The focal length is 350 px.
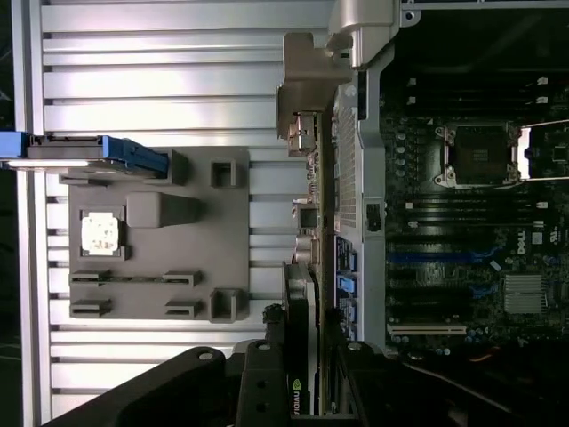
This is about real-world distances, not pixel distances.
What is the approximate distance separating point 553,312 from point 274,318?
1.356 feet

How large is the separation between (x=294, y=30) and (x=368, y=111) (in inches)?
8.24

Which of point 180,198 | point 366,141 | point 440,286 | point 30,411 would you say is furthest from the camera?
point 30,411

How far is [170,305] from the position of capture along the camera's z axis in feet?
1.315

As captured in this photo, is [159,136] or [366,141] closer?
[366,141]

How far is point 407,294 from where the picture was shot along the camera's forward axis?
1.316 ft

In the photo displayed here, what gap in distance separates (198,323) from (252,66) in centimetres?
31.7

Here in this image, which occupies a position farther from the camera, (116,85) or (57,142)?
(116,85)

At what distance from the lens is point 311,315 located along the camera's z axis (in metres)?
0.138

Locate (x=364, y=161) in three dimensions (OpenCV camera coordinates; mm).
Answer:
(57, -40, 249)

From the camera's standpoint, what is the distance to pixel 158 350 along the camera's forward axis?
0.430m

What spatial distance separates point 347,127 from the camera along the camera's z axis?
0.312 meters

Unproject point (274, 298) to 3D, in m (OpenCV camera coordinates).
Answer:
(-0.011, 0.097, 0.424)

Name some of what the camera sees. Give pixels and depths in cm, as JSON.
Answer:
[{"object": "thin black gpu card", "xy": [300, 357], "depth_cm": 13.7}]

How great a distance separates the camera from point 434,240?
397 mm

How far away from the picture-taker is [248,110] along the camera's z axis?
0.417m

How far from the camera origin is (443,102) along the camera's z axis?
392mm

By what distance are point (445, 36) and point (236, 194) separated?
0.262 metres
